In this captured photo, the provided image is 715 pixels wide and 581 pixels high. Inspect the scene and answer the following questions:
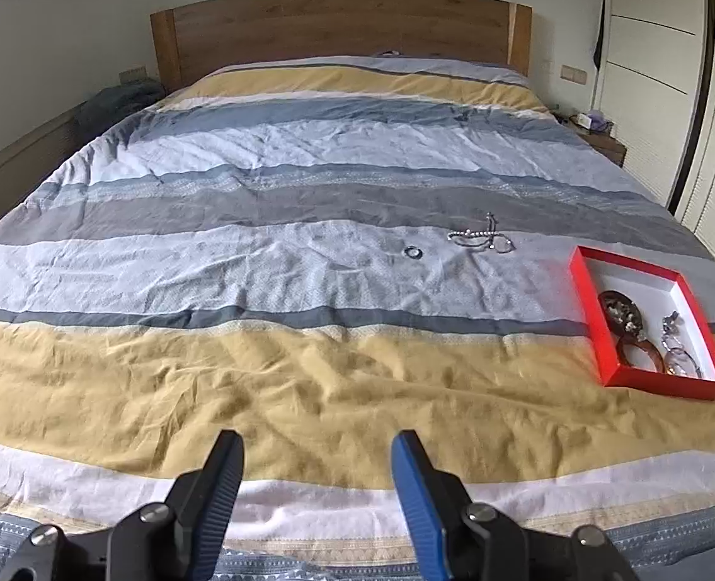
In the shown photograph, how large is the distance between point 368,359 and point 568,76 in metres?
2.204

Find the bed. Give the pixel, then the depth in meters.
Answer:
(261,179), 0.685 meters

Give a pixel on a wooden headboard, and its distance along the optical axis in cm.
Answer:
[337,28], 153.0 cm

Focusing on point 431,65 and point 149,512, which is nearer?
point 149,512

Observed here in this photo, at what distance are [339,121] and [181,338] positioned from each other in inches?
31.98

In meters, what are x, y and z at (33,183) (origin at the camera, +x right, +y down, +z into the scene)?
(-1.414, -0.542, 1.231)

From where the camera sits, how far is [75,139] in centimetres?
147.8

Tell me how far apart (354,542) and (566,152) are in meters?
1.102

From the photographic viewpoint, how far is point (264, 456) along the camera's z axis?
0.273 m

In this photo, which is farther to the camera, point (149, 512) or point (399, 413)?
point (399, 413)

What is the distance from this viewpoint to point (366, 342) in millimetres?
376

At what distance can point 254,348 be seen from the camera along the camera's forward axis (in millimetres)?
364

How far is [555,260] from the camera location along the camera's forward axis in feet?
1.630

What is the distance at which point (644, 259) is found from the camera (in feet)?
1.702

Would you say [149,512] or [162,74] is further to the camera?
[162,74]

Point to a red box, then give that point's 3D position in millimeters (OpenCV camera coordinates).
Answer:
(584, 286), at (286, -14, 429)

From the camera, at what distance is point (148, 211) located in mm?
598

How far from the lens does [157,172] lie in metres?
0.751

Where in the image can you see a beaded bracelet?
(482,236)

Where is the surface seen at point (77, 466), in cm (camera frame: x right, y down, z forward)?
(-24.3, 14.8, 24.6)

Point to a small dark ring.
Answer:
(412, 252)

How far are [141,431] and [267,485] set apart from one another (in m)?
0.130
